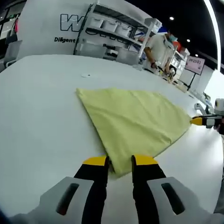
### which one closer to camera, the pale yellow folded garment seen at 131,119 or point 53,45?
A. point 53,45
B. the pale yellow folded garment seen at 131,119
B

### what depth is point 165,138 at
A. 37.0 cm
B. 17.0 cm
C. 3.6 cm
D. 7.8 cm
B

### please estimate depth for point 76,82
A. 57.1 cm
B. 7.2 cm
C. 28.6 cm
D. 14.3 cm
C

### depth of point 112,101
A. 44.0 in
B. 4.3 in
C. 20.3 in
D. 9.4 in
D

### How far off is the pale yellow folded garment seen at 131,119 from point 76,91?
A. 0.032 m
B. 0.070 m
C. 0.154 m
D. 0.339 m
C

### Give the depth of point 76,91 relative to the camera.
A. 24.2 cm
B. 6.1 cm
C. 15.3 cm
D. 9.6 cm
A

